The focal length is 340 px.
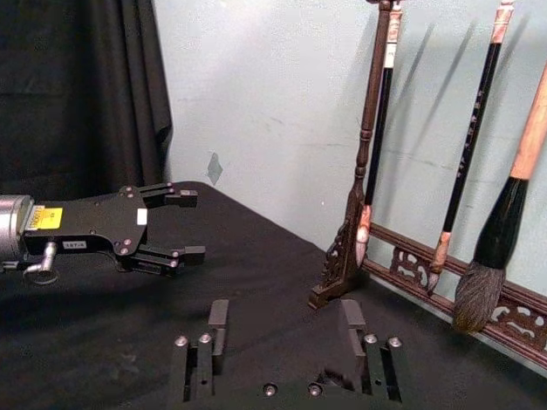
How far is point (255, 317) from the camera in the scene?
0.39 meters

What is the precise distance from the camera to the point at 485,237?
0.877 ft

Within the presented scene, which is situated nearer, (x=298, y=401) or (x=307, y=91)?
(x=298, y=401)

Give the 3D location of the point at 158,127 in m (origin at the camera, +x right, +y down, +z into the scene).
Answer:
(-0.305, -0.205, 0.905)

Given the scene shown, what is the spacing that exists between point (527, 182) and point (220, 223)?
46.2 cm

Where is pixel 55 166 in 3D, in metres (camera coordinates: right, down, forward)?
(-0.554, -0.099, 0.859)

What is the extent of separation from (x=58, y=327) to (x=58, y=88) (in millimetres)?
678

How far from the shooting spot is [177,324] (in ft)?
1.22

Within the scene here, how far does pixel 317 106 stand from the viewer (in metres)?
0.49

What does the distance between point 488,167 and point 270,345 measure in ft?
0.91

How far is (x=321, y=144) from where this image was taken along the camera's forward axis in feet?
1.65

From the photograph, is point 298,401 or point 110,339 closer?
point 298,401

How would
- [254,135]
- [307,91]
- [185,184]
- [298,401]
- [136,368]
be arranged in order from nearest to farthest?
[298,401] < [136,368] < [307,91] < [254,135] < [185,184]

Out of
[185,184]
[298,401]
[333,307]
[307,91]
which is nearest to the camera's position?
[298,401]

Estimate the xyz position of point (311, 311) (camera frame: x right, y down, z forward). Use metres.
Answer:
(0.044, 0.125, 0.401)

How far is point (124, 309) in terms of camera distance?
1.288 ft

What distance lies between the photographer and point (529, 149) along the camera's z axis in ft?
0.78

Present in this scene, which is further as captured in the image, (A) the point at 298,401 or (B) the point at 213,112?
(B) the point at 213,112

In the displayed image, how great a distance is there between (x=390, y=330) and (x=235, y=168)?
0.44 m

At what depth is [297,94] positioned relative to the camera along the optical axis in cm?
51.7

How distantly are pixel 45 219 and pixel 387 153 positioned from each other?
363mm

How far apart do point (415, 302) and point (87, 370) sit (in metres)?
0.36

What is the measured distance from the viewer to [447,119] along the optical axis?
0.35 meters
